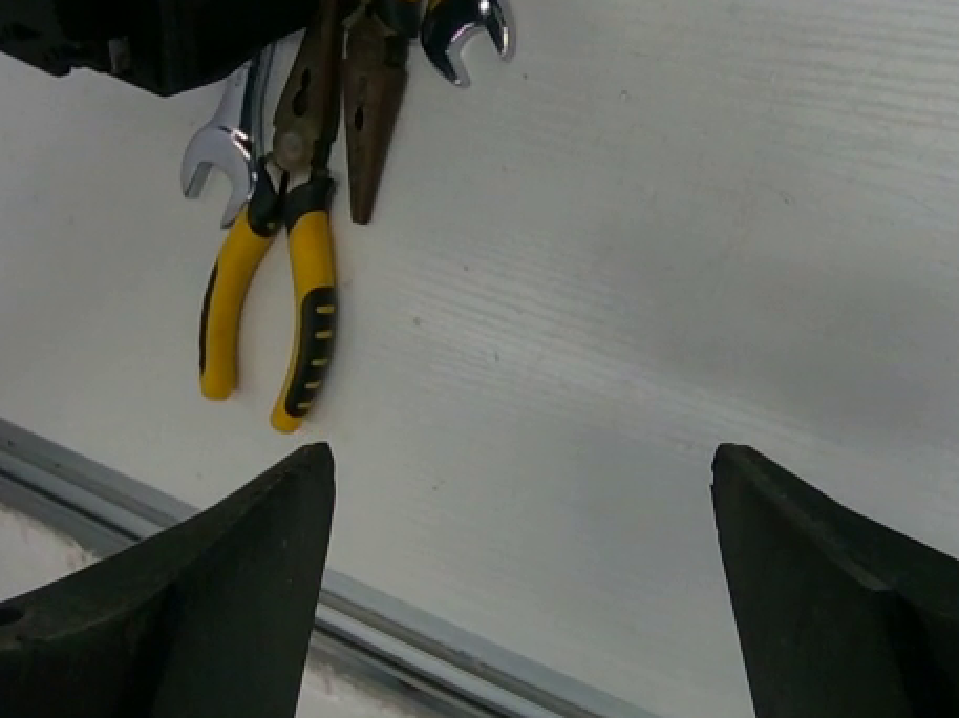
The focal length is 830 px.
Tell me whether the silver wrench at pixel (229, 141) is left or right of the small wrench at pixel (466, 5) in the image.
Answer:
Left.
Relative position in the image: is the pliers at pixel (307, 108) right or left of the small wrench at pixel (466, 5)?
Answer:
Left.
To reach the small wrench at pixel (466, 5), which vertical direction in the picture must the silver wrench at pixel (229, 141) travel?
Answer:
Up.
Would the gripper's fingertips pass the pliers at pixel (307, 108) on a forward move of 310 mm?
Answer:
Yes.
